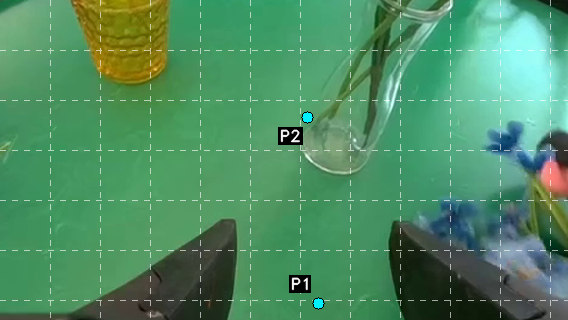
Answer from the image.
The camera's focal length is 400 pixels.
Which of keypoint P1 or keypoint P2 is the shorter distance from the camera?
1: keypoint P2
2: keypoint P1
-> 2
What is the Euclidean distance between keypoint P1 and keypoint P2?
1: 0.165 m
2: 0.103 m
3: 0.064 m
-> 1
